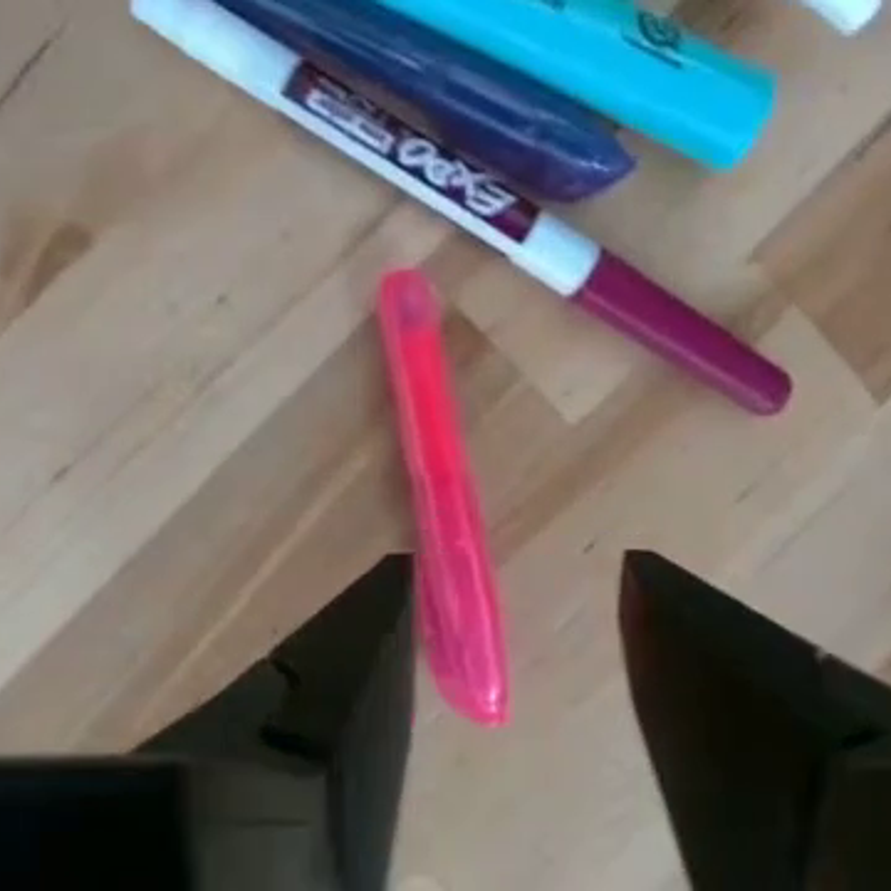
Question: A scanner reads this picture one horizontal line at a time, beginning with the top line. Which of the pink marker at pixel (454, 577) or the white-and-magenta marker at pixel (575, 268) does it reach first?
Answer: the white-and-magenta marker

Question: A horizontal scan of the image sees the pink marker at pixel (454, 577) before the teal marker at pixel (597, 48). At which edge, left or right, does the scan finish?
Answer: right

Question: From this camera angle, which side of the teal marker at pixel (597, 48) should you search to find the pink marker at pixel (454, 577): left or right?
Answer: left

